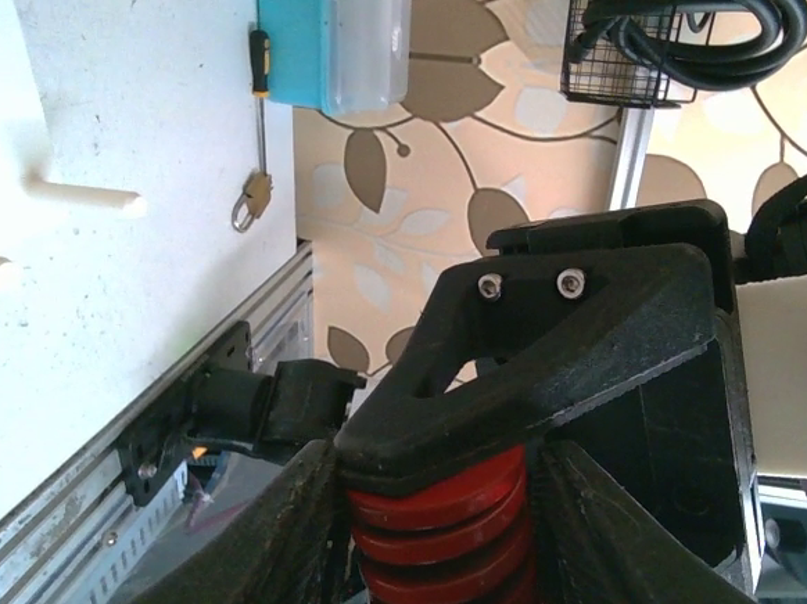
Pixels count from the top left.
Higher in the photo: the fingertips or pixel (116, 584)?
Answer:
the fingertips
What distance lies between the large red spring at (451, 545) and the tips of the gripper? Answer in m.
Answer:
0.020
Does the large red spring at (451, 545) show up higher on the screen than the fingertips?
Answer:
no
